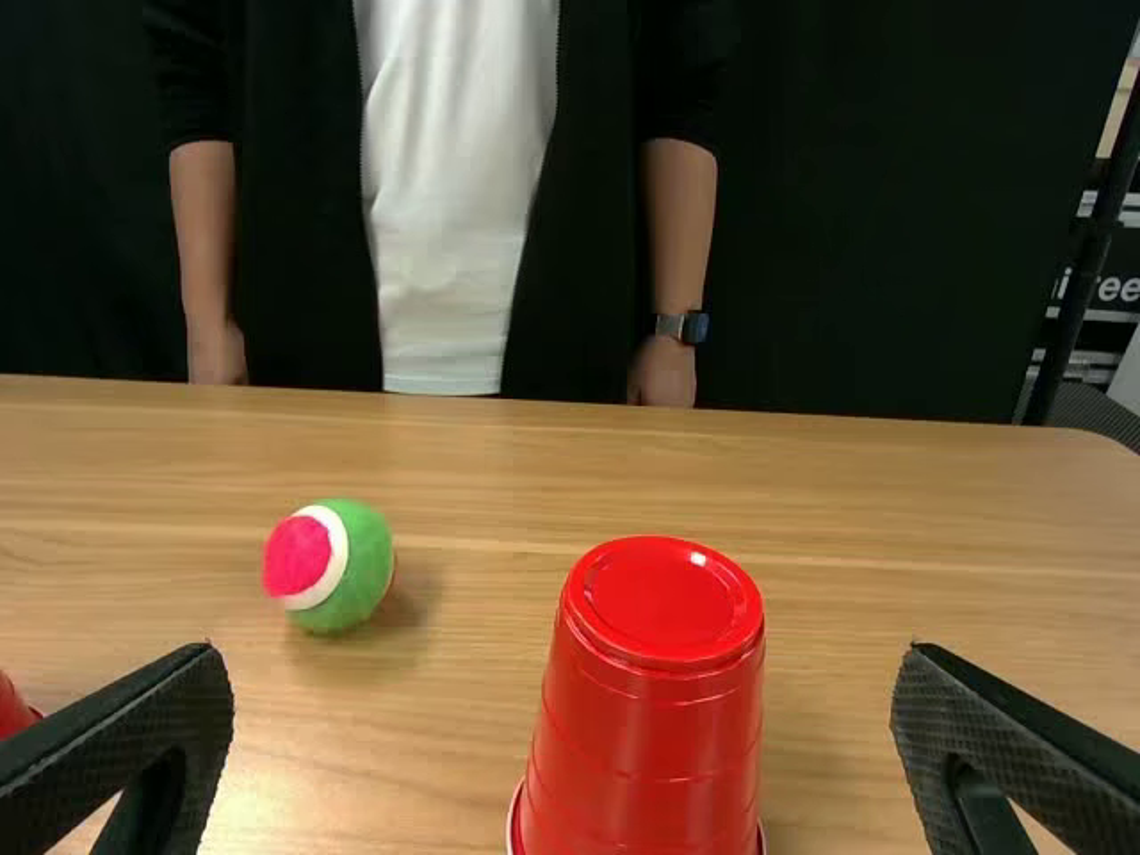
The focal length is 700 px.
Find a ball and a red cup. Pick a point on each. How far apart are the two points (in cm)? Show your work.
Ball: at (330, 560), depth ≈ 32.6 cm
Red cup: at (643, 765), depth ≈ 18.6 cm
Offset across the image ≈ 13.4 cm
Depth offset = 32.6 - 18.6 = 14.0 cm
Total distance = √(offset across the image² + depth offset²) = √(13.4² + 14.0²) = 19.4 cm
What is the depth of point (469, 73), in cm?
57.6
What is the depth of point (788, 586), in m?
0.40
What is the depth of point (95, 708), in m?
0.07
